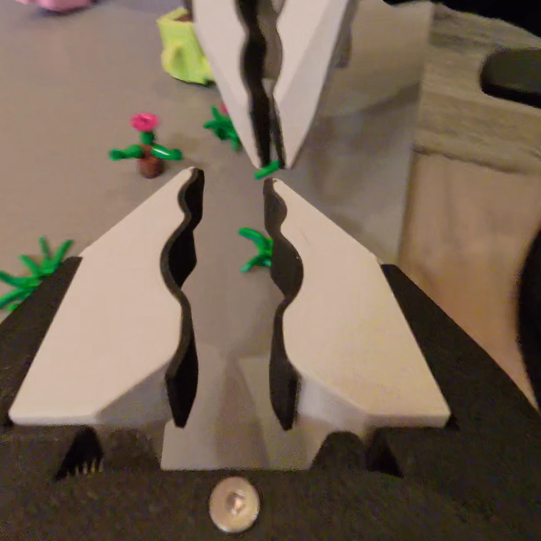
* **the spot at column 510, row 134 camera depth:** 134.9 centimetres
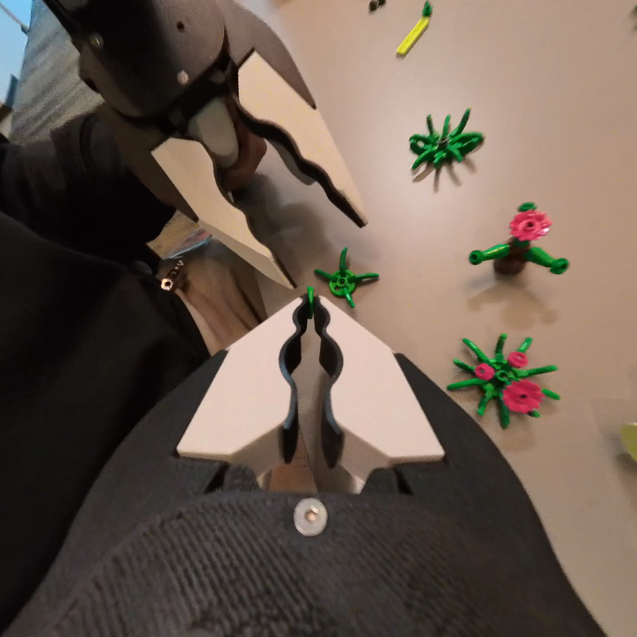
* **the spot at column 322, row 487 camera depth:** 16.1 centimetres
